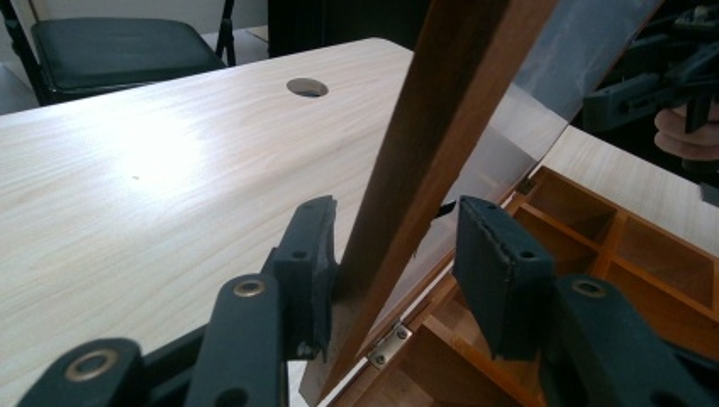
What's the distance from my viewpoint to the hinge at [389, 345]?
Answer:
I'd say 16.0 centimetres.
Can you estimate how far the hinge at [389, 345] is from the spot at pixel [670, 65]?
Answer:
About 27.1 centimetres.
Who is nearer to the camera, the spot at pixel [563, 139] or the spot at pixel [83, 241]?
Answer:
The spot at pixel [83, 241] sits closer.
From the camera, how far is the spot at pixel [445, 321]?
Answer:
Maybe 23.5 centimetres.
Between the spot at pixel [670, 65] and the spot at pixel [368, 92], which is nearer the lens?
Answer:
The spot at pixel [670, 65] is nearer.
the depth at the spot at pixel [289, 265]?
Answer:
I'd say 7.1 centimetres.
